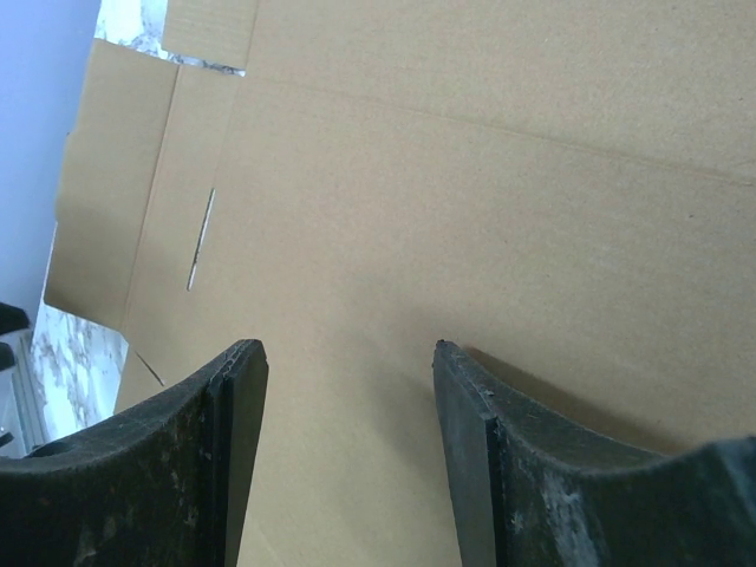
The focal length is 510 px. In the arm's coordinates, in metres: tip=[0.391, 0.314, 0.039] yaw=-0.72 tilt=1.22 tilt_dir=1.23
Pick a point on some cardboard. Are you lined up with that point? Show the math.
Cardboard: pixel (525, 213)
Going straight down, the gripper lands at: (409, 354)
Offset right in the picture ~ 0.045 m
Offset up in the picture ~ 0.037 m
Picture right, in the arm's axes = (cos(yaw), sin(yaw)) = (cos(-0.72), sin(-0.72)) = (0.752, -0.659)
Picture up, in the arm's axes = (-sin(yaw), cos(yaw)) = (0.659, 0.752)
Move = offset right * picture right + offset up * picture up = 0.045 * (0.752, -0.659) + 0.037 * (0.659, 0.752) = (0.058, -0.002) m
Goal = tip + move = (0.391, 0.314) + (0.058, -0.002) = (0.449, 0.312) m
Distance to move = sqrt(0.058**2 + (-0.002)**2) = 0.058 m
Lined up (within 0.02 m)? 0.058 >= 0.02, so no
